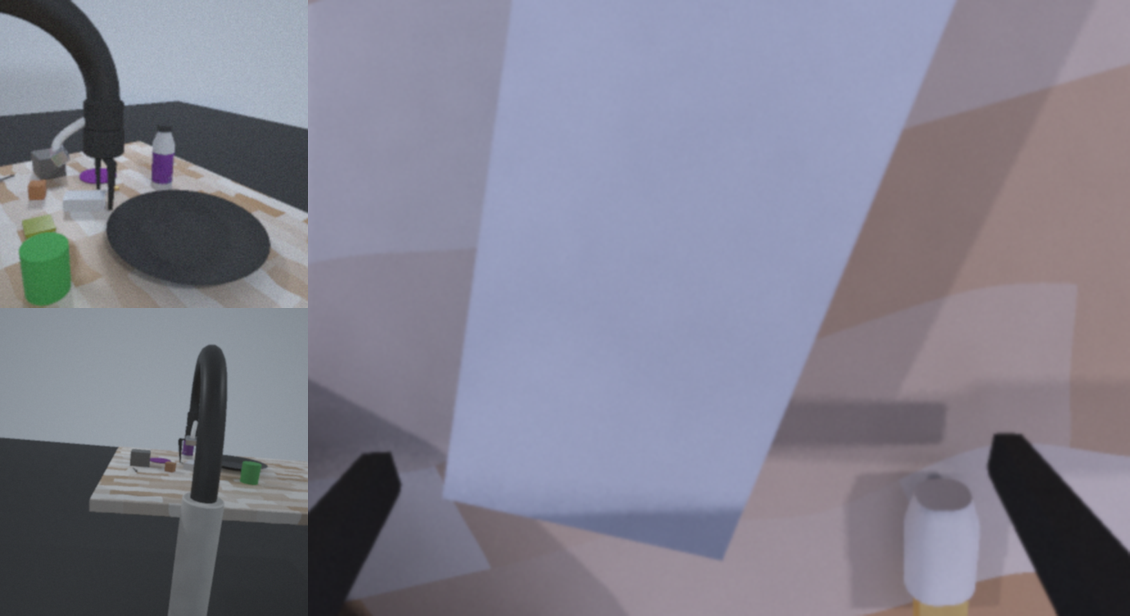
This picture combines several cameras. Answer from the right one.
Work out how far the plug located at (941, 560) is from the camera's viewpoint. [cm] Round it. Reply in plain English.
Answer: The plug located at (941, 560) is at a depth of 11 centimetres.
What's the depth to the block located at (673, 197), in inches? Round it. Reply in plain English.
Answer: The camera sees the block located at (673, 197) at a depth of 3 inches.
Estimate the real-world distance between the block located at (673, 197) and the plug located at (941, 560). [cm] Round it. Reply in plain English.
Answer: A straight line from the block located at (673, 197) to the plug located at (941, 560) would be 8 centimetres long.
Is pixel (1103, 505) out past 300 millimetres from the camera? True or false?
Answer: False
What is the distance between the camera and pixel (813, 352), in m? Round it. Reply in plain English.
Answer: The camera is separated from pixel (813, 352) by 0.10 metres.
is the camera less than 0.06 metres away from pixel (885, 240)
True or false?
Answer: False
